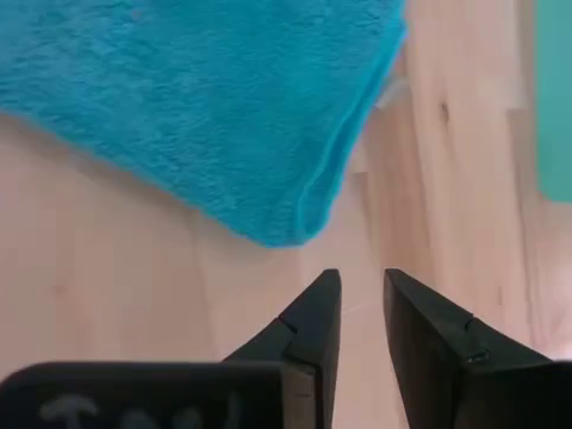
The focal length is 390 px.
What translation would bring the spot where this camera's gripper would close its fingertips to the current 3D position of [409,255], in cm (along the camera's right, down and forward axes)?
(4.4, 0.2, 9.0)

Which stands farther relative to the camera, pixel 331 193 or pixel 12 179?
pixel 331 193

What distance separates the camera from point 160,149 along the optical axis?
153 millimetres

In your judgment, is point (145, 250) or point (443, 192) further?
point (443, 192)

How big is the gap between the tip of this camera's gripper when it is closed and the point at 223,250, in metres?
0.074

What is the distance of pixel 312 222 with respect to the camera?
17.6 centimetres

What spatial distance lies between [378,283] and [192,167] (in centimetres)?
10.4

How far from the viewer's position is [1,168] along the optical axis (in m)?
0.138

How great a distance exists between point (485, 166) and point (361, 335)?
4.87 inches

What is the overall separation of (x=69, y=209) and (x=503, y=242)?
0.223m

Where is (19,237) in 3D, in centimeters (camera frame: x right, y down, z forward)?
(-9.0, 0.8, 14.0)

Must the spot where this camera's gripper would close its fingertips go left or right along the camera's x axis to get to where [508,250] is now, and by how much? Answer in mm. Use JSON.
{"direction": "right", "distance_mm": 115}

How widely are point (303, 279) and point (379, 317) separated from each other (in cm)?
4.7

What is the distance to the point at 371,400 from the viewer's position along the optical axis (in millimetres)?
187

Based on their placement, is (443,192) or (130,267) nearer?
(130,267)

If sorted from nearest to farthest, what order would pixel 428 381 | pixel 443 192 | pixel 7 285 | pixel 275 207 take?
pixel 428 381 < pixel 7 285 < pixel 275 207 < pixel 443 192

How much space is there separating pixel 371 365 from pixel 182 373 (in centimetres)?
17.1

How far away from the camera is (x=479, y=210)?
0.216m

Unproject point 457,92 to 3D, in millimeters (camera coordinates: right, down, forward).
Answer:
(97, -70, 212)

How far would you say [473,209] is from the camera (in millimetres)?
215

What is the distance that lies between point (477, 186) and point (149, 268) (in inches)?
7.04

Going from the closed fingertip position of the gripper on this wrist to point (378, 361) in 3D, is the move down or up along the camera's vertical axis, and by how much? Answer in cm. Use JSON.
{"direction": "down", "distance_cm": 5.4}

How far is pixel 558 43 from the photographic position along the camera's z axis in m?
0.239

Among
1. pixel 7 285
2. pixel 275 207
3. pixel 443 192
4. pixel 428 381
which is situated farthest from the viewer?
pixel 443 192

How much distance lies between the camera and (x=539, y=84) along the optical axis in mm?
237

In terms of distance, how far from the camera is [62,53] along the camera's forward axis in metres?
0.143

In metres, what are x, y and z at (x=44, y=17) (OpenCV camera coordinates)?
(-0.082, -0.068, 0.141)
